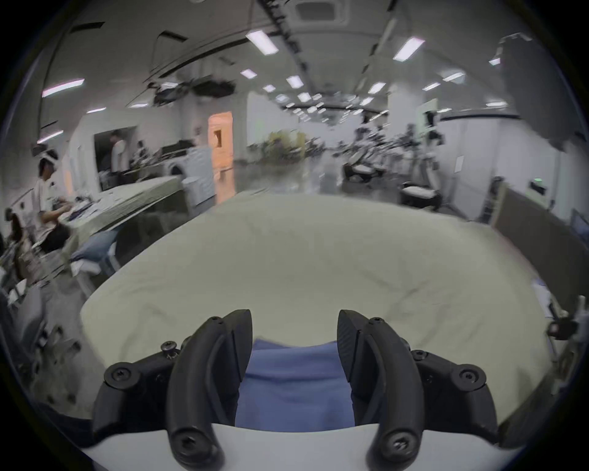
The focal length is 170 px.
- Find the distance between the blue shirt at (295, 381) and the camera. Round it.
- 21cm
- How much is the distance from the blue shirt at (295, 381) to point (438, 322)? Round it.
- 33cm
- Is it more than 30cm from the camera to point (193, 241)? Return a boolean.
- true
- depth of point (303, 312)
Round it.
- 34cm
